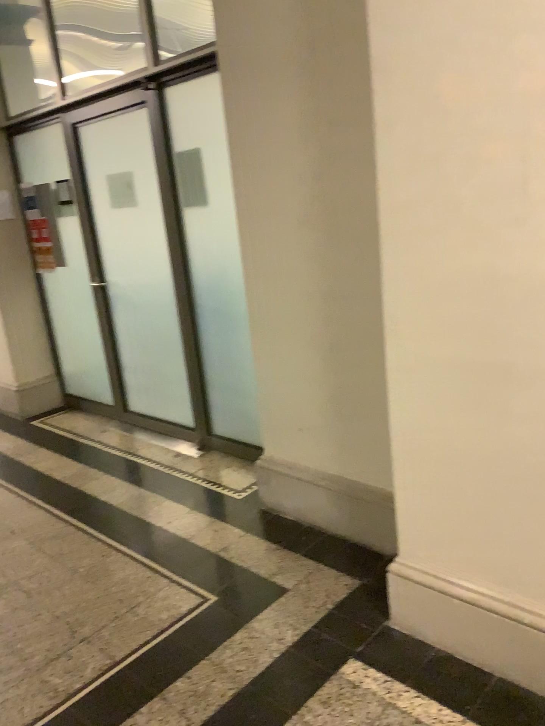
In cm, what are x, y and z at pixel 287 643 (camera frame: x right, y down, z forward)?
(5, 99, 206)

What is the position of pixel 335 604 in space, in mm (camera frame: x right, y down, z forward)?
(236, 925, 2244)

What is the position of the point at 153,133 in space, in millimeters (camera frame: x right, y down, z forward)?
(-676, -1273, 3469)

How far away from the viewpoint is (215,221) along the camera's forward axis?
3.33 m

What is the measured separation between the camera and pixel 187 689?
1.93 m

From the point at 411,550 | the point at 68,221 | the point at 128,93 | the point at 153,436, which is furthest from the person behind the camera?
the point at 68,221

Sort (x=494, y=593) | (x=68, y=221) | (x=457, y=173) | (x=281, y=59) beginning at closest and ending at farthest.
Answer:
(x=457, y=173) < (x=494, y=593) < (x=281, y=59) < (x=68, y=221)

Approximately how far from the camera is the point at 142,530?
115 inches

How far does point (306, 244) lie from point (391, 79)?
93 centimetres

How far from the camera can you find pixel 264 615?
7.30 feet

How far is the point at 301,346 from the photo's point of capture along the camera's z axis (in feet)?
8.65

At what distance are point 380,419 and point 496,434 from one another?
0.80 meters

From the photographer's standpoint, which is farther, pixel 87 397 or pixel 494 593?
pixel 87 397

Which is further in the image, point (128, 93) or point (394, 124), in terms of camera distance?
point (128, 93)

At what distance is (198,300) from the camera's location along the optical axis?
3.60 m

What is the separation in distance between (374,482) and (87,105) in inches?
113

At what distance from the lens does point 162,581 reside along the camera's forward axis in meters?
2.50

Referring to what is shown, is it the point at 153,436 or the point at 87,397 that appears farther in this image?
the point at 87,397

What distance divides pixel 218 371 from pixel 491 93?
2.43 m

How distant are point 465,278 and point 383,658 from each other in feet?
4.07

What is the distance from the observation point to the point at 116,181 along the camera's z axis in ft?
12.6

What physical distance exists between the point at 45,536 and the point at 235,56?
2.36 metres

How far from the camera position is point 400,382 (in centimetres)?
190
